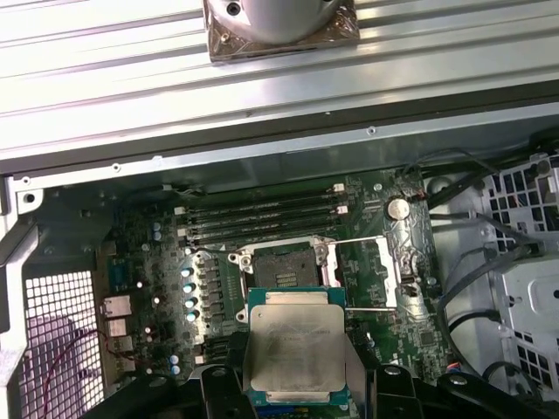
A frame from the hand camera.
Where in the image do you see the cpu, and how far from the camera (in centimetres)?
(295, 348), 15.7 cm

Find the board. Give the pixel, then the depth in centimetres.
(148, 262), 32.9 cm

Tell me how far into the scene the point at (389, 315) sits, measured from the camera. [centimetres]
32.1

